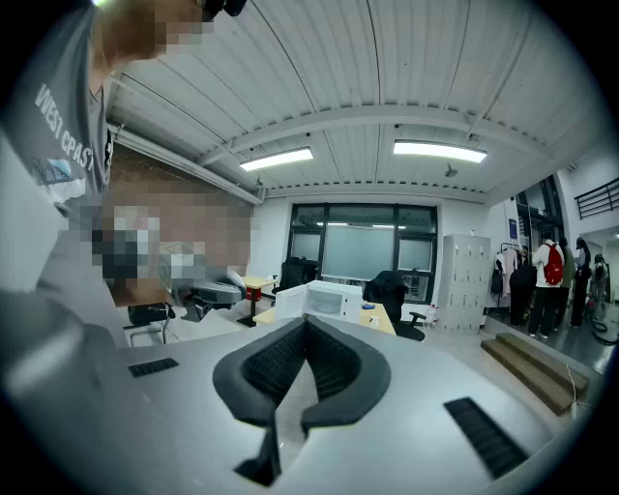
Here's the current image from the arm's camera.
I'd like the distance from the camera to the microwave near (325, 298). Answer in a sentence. The depth of the microwave near (325, 298) is 3.8 ft.
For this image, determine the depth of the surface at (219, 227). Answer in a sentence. Relative to the camera, the surface at (219, 227) sits at a depth of 10.1 ft.
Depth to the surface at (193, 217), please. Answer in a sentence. In this image, the depth of the surface at (193, 217) is roughly 8.2 ft.
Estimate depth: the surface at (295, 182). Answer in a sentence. The z-distance from the camera to the surface at (295, 182) is 11.1 ft.
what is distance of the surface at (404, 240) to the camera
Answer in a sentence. The surface at (404, 240) lies at roughly 9.8 ft from the camera.
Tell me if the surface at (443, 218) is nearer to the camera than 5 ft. no
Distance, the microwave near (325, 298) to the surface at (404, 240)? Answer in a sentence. The actual distance between the microwave near (325, 298) and the surface at (404, 240) is close to 9.2 ft.
